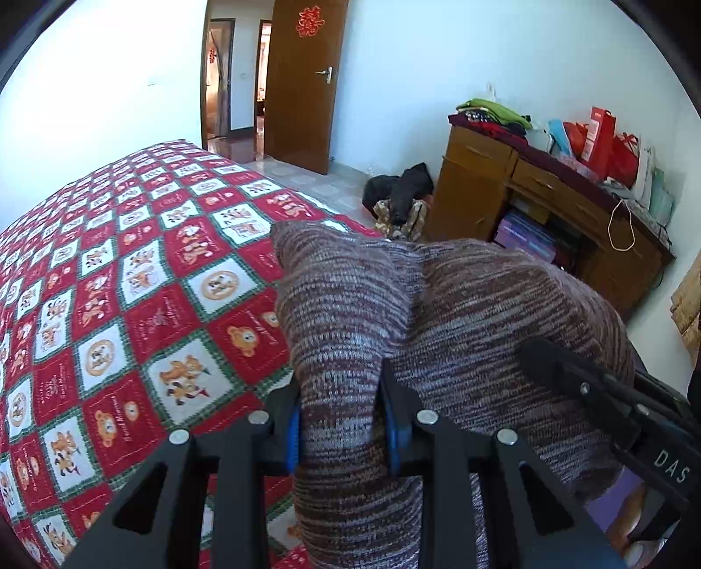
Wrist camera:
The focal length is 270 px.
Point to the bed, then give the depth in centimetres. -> 132,272, 32.3cm
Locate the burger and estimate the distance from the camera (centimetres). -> Not in view
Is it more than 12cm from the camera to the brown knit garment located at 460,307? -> Yes
